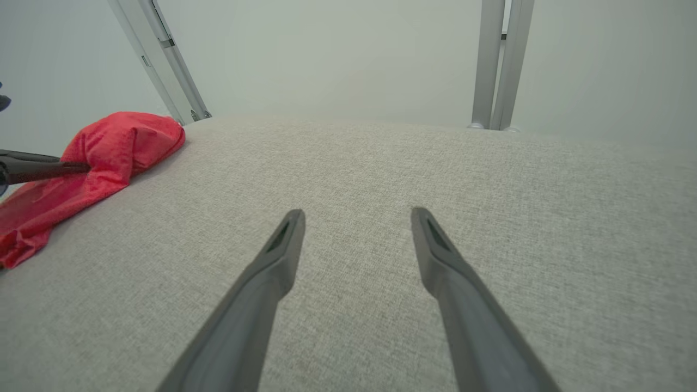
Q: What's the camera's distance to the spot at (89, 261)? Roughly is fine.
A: about 8 in
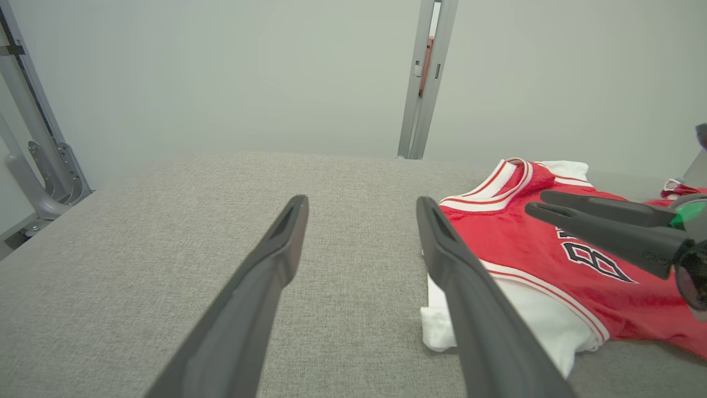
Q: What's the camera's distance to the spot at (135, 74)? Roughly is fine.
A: about 26 in
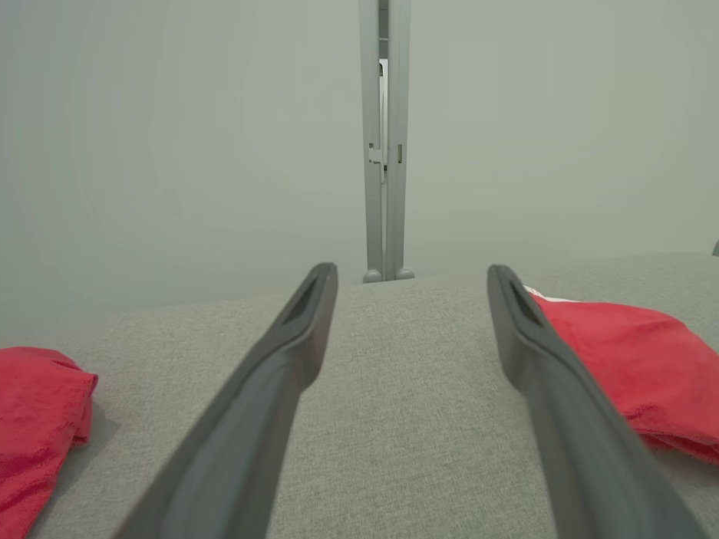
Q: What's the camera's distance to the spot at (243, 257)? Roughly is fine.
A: about 29 in
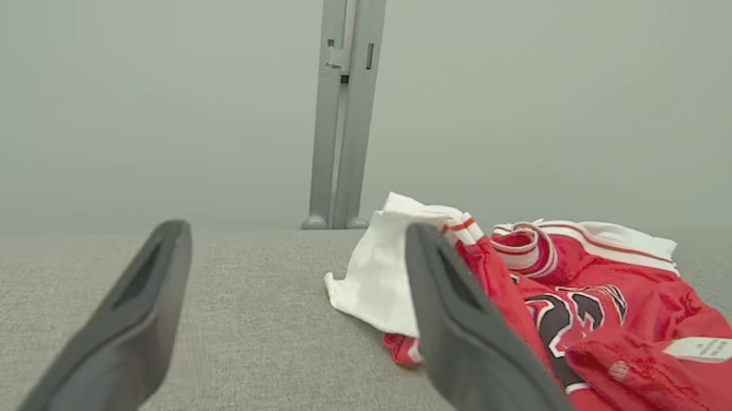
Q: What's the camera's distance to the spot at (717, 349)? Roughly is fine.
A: about 11 in
